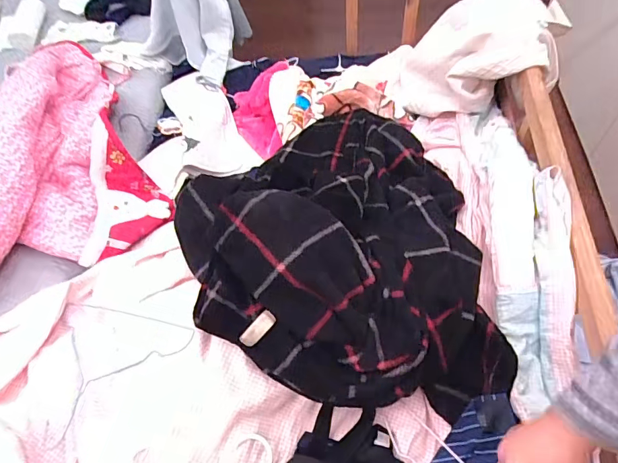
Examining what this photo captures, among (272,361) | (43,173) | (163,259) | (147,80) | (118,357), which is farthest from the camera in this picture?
(147,80)

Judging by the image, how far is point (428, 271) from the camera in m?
0.605

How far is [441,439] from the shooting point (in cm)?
61.7

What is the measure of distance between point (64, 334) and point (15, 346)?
81 mm

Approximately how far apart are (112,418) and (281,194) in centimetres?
40.5

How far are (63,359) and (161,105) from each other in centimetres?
79.0

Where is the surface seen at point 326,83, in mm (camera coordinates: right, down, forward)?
(46, -401, 1154)

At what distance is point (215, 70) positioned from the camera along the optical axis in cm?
127.9

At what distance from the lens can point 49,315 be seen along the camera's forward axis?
2.630 ft

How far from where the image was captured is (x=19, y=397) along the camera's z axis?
68.1cm

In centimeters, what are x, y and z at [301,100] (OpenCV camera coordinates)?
(-1.8, -33.0, 107.6)

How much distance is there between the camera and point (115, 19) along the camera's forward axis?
139.3 centimetres

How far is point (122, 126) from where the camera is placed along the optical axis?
1168mm

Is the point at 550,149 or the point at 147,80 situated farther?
the point at 147,80

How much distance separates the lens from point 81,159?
0.961m

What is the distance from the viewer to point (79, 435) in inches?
25.38

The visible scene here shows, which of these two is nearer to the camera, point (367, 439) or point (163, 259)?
point (367, 439)

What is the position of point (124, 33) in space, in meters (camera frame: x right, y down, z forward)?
(-0.610, -0.656, 1.413)

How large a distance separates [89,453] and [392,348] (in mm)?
471

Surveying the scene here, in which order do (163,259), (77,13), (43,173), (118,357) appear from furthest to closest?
(77,13) → (43,173) → (163,259) → (118,357)

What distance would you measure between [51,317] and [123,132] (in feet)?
1.869

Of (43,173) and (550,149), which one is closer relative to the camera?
(550,149)

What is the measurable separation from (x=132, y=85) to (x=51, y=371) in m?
0.824
